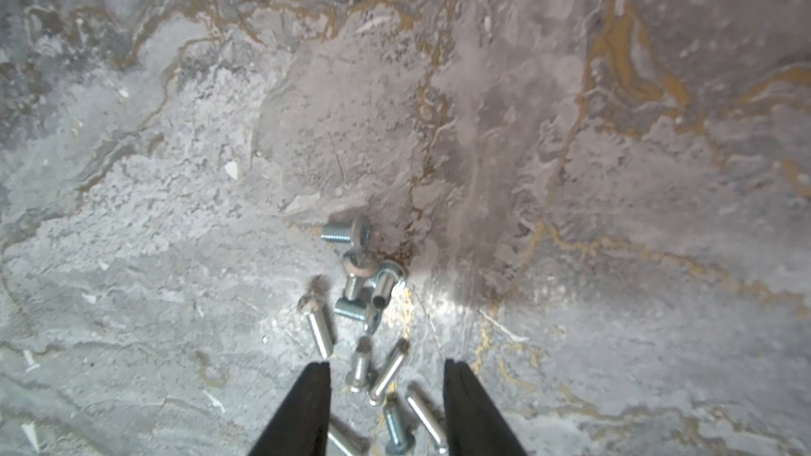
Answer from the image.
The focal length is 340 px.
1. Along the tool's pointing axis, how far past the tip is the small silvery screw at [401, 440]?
Approximately 1.5 centimetres.
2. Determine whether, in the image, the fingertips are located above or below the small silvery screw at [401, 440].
Above.
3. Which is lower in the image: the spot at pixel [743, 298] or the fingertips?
The fingertips.
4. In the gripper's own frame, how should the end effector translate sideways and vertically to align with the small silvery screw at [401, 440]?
Right by 0.4 centimetres and down by 5.5 centimetres.
